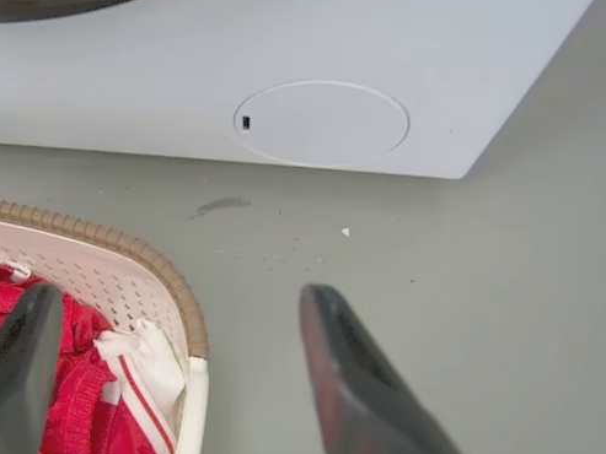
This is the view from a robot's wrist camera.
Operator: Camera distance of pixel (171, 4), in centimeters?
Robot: Looks like 33.0 centimeters.
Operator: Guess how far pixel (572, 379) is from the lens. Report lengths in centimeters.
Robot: Close to 46.5 centimeters.
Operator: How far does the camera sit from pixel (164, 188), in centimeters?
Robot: I'd say 50.7 centimeters.
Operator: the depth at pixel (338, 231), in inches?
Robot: About 19.7 inches from the camera.
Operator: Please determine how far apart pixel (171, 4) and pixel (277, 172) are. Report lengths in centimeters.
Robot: Straight line: 20.9 centimeters.
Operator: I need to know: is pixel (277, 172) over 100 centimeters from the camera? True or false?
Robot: false
